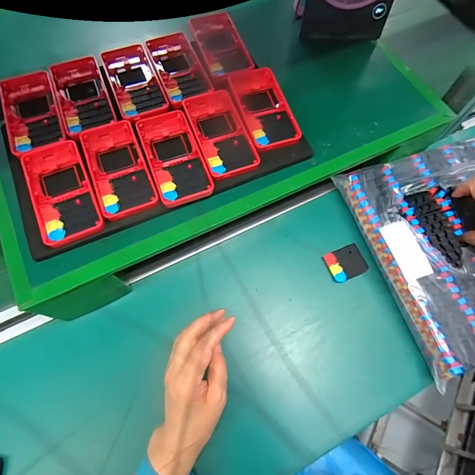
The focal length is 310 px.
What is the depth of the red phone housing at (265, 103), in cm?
40.6
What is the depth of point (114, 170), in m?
0.357
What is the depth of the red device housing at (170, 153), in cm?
37.6
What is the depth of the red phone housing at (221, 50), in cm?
45.5
